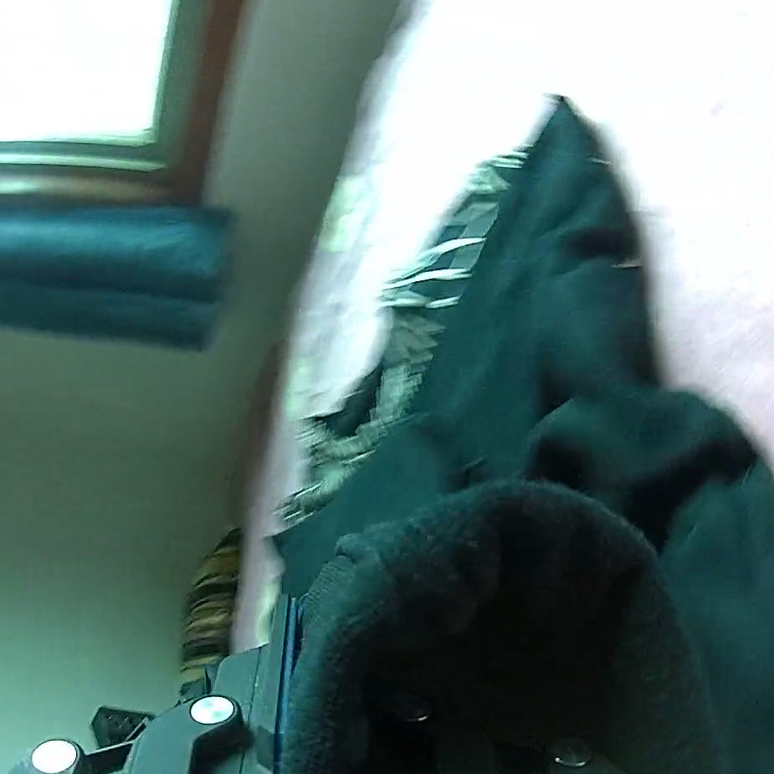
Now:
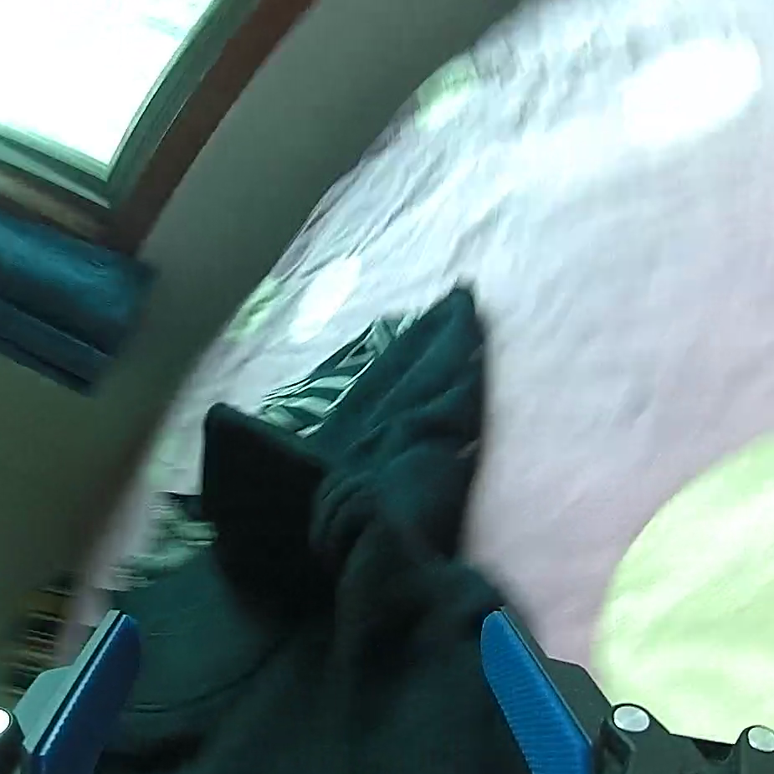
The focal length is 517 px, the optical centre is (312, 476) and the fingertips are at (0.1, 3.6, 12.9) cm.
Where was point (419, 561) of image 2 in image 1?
[623, 389]
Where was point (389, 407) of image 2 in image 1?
[527, 238]
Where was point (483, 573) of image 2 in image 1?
[697, 394]
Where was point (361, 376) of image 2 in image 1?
[489, 224]
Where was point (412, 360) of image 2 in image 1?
[533, 185]
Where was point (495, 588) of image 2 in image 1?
[717, 408]
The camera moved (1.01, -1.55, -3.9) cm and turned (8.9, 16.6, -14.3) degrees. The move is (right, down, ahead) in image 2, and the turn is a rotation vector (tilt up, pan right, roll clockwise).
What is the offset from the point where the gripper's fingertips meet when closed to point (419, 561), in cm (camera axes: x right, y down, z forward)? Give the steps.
Match in image 1: (623, 389)
Lens distortion: too large to triangulate
Depth by eye ≈ 19.0 cm
Right of the camera = (x - centre x) × depth / focal length = (419 - 312) × 19.0 / 517 = 3.9 cm
Down from the camera = (y - centre y) × depth / focal length = (561 - 476) × 19.0 / 517 = 3.1 cm
From the fingertips = (right, down, depth) - fingertips = (3.9, 3.1, 19.0) - (0.1, 3.6, 12.9) = (3.8, -0.5, 6.1) cm
If I closed now, would that point be between the fingertips? no
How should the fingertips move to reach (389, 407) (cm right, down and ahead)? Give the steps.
Match in image 1: (527, 238)
Lens distortion: too large to triangulate
Depth by eye ≈ 26.8 cm
Right of the camera = (x - centre x) × depth / focal length = (389 - 312) × 26.8 / 517 = 4.0 cm
Down from the camera = (y - centre y) × depth / focal length = (407 - 476) × 26.8 / 517 = -3.6 cm
From the fingertips = (right, down, depth) - fingertips = (4.0, -3.6, 26.8) - (0.1, 3.6, 12.9) = (3.9, -7.2, 13.9) cm
If I closed now, would that point be between the fingertips? no
